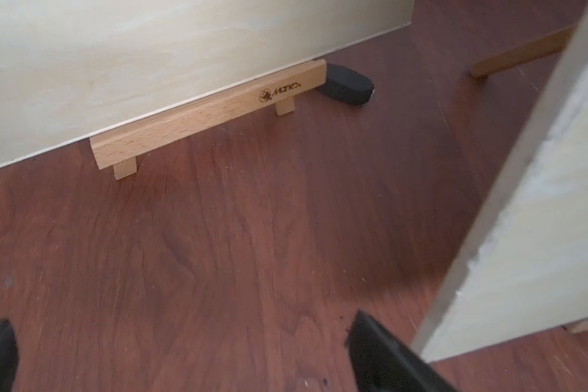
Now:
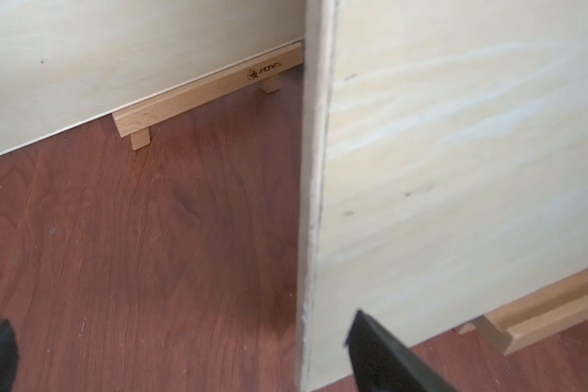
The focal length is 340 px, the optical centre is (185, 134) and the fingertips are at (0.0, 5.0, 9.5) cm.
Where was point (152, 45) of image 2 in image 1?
[143, 56]
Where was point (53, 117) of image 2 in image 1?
[13, 142]
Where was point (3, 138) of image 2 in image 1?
out of view
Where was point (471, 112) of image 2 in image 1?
out of view
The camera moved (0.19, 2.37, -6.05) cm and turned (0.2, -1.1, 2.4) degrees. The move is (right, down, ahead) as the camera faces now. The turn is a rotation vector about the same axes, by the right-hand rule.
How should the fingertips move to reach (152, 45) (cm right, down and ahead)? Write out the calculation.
Same point in image 1: (143, 56)
Lens distortion: small, but non-square pixels can throw off triangulation
Depth ≈ 29.4 cm
Right of the camera ≈ -2.8 cm
Down from the camera ≈ -7.2 cm
Offset = (right, down, depth) − fingertips = (-2.8, -7.2, 29.4) − (0.0, 5.0, 9.5) = (-2.8, -12.2, 19.9) cm
Between the fingers? no
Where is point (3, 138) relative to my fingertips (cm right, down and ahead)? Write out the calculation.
Same point in image 1: out of view, so can't triangulate
Depth ≈ 28.9 cm
Right of the camera = (x − centre x) × depth ÷ focal length = (3 − 185) × 28.9 ÷ 340 = -15.5 cm
Down from the camera = (y − centre y) × depth ÷ focal length = (138 − 134) × 28.9 ÷ 340 = 0.3 cm
Offset = (right, down, depth) − fingertips = (-15.5, 0.3, 28.9) − (0.0, 5.0, 9.5) = (-15.5, -4.7, 19.4) cm
Between the fingers? no
